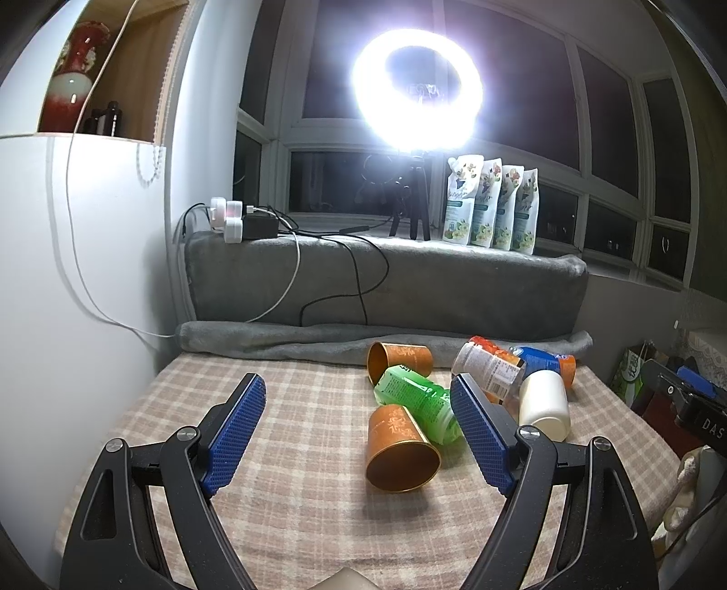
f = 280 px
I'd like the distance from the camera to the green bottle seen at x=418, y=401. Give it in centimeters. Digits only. 30.9
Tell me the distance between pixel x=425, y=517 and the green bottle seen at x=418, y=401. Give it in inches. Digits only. 5.5
